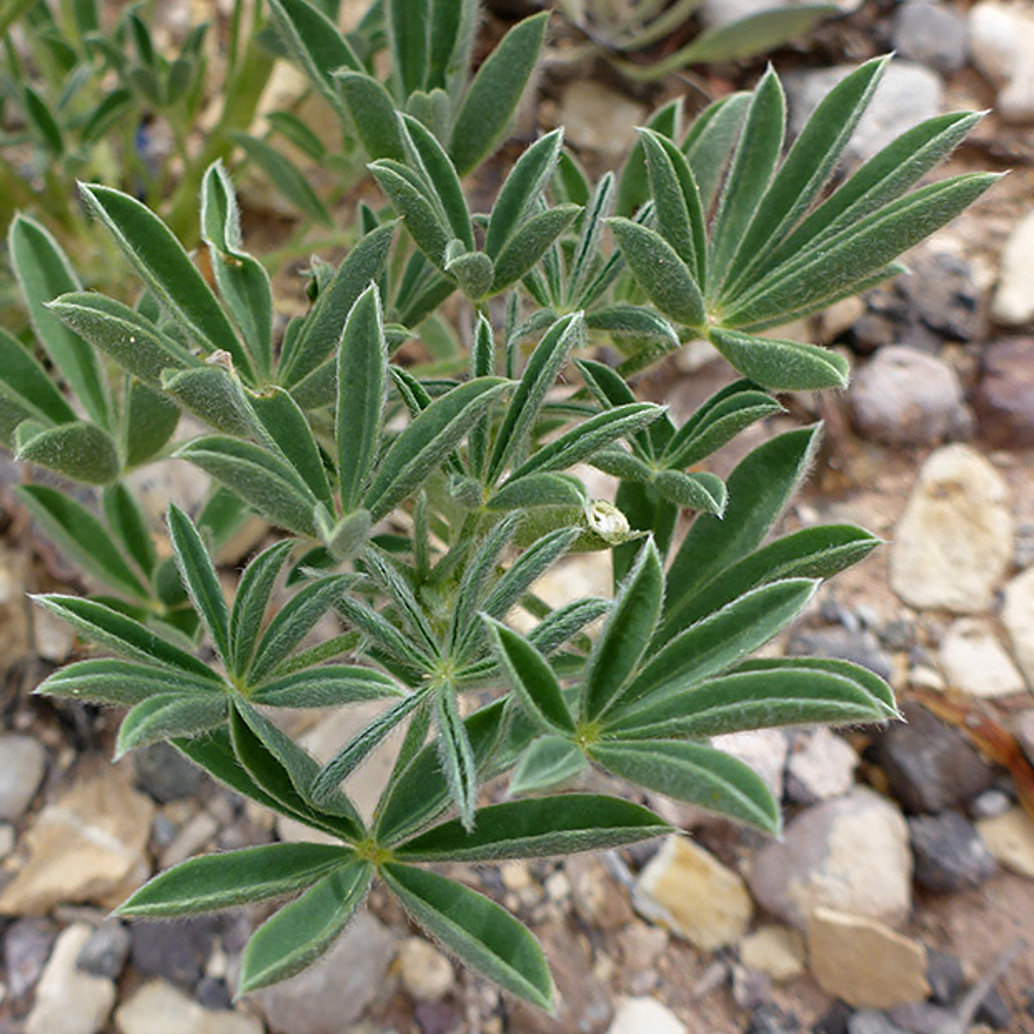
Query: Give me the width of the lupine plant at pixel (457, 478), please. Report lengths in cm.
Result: 12.7
